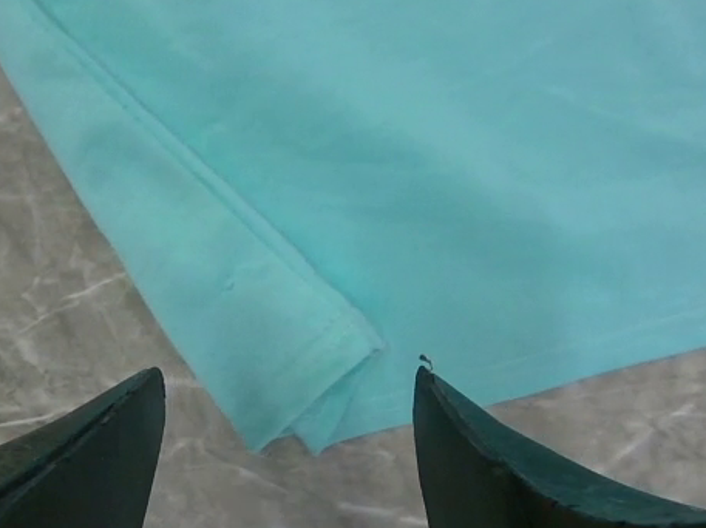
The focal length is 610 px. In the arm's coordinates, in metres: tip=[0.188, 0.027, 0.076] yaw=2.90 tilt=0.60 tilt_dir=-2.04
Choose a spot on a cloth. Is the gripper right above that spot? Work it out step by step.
Cloth: pixel (499, 159)
Going straight down, the gripper lands at: (263, 304)
Gap right in the image ~ 0.085 m
Gap up in the image ~ 0.049 m
Image right, in the arm's axes = (cos(yaw), sin(yaw)) = (cos(2.90), sin(2.90)) = (-0.971, 0.239)
Image up, in the arm's axes = (-sin(yaw), cos(yaw)) = (-0.239, -0.971)
Move = gap right * image right + gap up * image up = 0.085 * (-0.971, 0.239) + 0.049 * (-0.239, -0.971) = (-0.094, -0.027) m
New position = tip + move = (0.188, 0.027) + (-0.094, -0.027) = (0.094, 0.000) m
Length of the move = sqrt((-0.094)**2 + (-0.027)**2) = 0.098 m
Lined up (within 0.02 m)? 0.098 >= 0.02, so no
